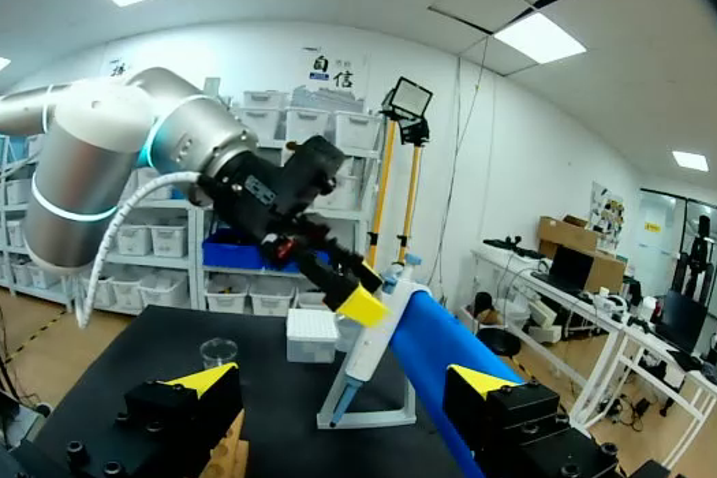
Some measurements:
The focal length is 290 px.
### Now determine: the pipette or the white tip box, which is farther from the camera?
The white tip box

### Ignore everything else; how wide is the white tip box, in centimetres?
10.6 centimetres

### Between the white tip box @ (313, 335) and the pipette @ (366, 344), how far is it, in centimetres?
30.3 centimetres

